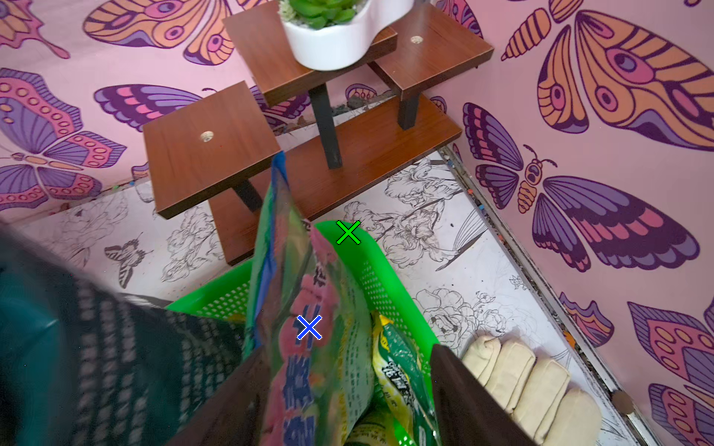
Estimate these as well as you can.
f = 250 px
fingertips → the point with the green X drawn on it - 221 mm
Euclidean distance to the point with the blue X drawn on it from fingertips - 84 mm
